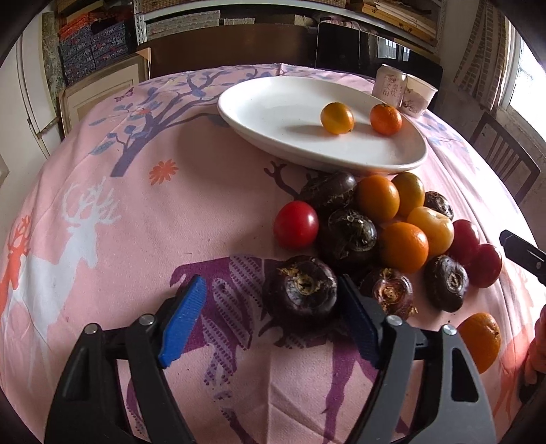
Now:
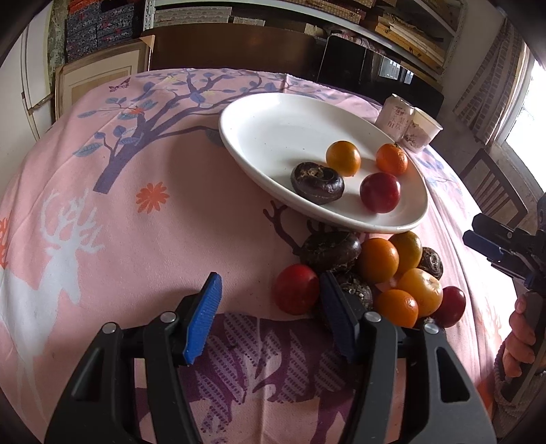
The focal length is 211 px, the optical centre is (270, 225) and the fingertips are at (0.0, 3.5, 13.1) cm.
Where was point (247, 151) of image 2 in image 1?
[246, 122]
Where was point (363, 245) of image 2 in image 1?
[361, 182]
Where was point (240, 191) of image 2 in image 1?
[242, 156]
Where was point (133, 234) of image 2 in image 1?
[147, 202]
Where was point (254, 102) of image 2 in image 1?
[249, 86]
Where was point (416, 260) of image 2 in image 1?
[420, 199]
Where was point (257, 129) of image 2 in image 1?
[255, 108]
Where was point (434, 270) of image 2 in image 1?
[442, 211]
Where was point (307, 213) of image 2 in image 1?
[305, 163]
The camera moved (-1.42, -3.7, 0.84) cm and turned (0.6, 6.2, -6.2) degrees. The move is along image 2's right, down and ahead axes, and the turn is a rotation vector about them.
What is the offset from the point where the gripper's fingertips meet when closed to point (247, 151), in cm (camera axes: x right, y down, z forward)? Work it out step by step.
Match in image 1: (246, 122)
Lens distortion: too large to triangulate
Depth ~ 20.2 cm
Right of the camera ~ -2.3 cm
Down from the camera ~ -7.4 cm
Offset = (right, down, depth) - fingertips = (-2.3, -7.4, 20.2) - (0.0, 3.5, 13.1) = (-2.3, -10.9, 7.1) cm
If I closed now, would that point be between the fingertips? no
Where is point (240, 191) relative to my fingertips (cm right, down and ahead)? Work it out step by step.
Match in image 1: (242, 156)
Lens distortion: too large to triangulate
Depth ~ 18.0 cm
Right of the camera = (x - centre x) * depth / focal length = (240 - 270) * 18.0 / 211 = -2.6 cm
Down from the camera = (y - centre y) * depth / focal length = (191 - 225) * 18.0 / 211 = -2.9 cm
Offset = (right, down, depth) - fingertips = (-2.6, -2.9, 18.0) - (0.0, 3.5, 13.1) = (-2.6, -6.4, 4.9) cm
If I closed now, would that point be between the fingertips? no
